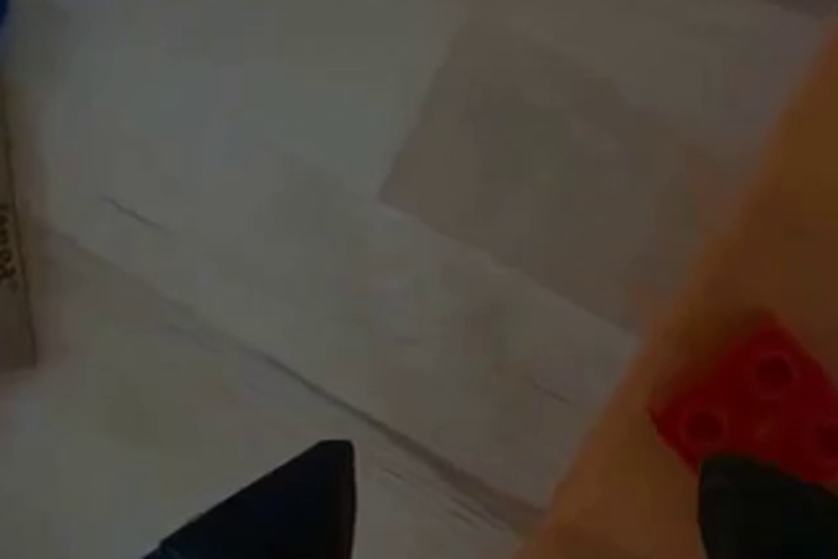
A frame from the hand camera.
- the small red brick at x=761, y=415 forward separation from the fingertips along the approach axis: 5.2 cm
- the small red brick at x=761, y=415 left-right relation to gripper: right
